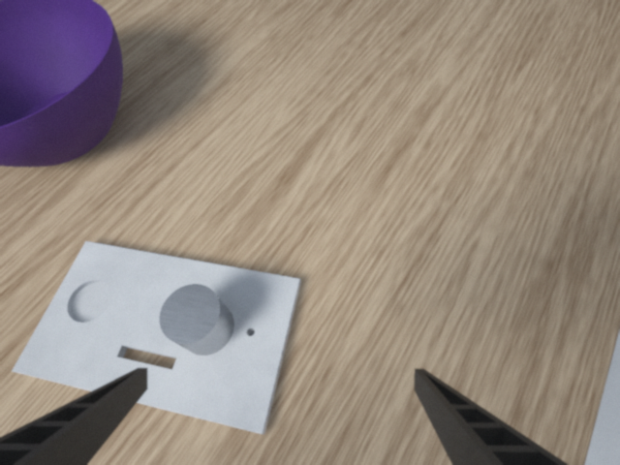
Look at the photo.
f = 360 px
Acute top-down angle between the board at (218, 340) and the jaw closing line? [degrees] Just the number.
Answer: 12
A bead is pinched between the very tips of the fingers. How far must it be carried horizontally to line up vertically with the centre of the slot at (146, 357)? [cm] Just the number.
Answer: 11.8
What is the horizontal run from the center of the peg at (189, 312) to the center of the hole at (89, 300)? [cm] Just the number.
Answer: 9.9
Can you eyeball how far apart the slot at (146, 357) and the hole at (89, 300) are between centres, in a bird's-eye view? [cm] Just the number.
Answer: 7.0
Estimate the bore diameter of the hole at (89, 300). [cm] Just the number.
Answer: 3.4
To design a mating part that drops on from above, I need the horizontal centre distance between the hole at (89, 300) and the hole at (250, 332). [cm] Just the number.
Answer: 13.1
